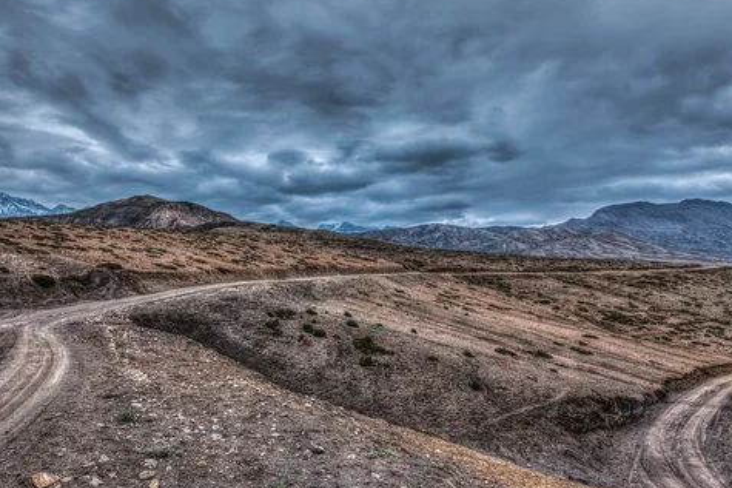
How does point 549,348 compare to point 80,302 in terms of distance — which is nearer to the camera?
point 80,302

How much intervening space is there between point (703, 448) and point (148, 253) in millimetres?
55984

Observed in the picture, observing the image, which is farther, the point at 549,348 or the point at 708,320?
the point at 708,320

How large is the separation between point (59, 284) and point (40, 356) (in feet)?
55.8

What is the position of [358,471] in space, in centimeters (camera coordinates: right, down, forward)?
(-28, 723, 1494)

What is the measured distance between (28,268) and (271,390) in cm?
2797

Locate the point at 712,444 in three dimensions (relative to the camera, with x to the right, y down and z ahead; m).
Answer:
(21.69, 12.61, 31.08)

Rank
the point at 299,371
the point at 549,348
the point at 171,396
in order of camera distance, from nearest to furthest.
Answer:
the point at 171,396 < the point at 299,371 < the point at 549,348

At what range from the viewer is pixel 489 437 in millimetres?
26923

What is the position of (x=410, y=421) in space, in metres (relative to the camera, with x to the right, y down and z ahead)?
(2.43, 9.92, 26.52)

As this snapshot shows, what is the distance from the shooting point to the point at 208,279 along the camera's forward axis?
50.4 m

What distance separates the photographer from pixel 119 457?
1353cm

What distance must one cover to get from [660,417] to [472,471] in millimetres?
23740

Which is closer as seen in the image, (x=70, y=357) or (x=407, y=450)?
(x=407, y=450)

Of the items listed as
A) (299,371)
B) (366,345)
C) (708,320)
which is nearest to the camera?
(299,371)

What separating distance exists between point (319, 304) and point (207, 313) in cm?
1273

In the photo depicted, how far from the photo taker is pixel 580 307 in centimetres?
7322

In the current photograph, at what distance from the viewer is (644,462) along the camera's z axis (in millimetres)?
28281

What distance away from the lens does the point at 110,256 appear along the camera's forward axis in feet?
160

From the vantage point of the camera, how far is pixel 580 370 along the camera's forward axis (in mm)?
38794

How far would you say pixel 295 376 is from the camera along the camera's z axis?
92.3ft

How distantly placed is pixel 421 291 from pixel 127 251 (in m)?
36.7

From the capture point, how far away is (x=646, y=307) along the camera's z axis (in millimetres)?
81209
